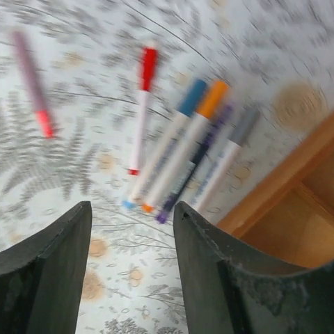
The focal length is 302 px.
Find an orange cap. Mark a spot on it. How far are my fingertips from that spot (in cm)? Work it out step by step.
Where the fingertips would meet: pixel (131, 207), depth ≈ 14.9 cm
Orange cap: pixel (214, 100), depth ≈ 23.6 cm
Ahead = object depth - fingertip depth = 23.6 - 14.9 = 8.7 cm
Right of the fingertips ≈ 6.5 cm
Down from the fingertips ≈ -7.4 cm
Distance = √(ahead² + right² + down²) = √(8.7² + 6.5² + (-7.4)²) = 13.1 cm
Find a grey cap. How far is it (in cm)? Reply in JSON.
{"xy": [245, 125], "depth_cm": 24.5}
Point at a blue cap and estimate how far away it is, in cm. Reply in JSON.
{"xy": [194, 95], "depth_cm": 24.3}
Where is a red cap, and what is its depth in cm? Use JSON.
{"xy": [148, 67], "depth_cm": 24.7}
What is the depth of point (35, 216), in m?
0.29
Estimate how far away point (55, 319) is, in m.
0.09
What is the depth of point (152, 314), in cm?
27.6
